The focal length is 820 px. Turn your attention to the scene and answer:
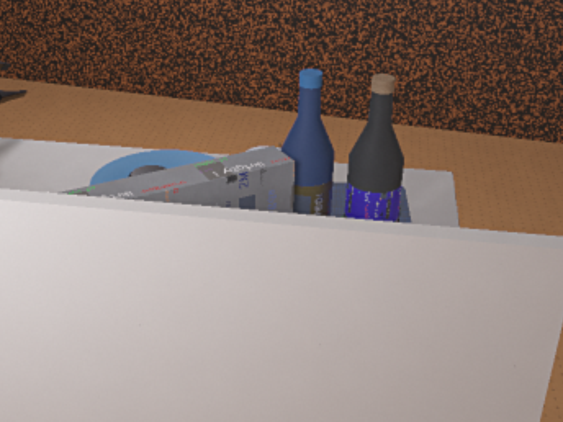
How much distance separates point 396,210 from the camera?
1.160 meters

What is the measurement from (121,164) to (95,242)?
79.0cm

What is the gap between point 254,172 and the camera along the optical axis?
3.556 feet

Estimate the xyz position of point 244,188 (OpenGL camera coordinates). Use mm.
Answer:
(-49, 29, -1087)

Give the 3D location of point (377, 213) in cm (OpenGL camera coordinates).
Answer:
(13.1, -0.3, -114.3)

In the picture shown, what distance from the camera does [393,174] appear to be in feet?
3.677

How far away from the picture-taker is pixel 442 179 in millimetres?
1508

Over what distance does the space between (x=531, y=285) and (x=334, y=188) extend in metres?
0.795

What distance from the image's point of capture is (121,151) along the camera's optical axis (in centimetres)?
157.7

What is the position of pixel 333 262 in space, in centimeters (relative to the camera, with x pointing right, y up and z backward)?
(4.3, -4.3, -69.2)

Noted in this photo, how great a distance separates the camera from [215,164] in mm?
1095

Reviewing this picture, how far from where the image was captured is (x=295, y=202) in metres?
1.155

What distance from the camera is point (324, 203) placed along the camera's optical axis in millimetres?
1165

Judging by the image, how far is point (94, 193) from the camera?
3.323ft
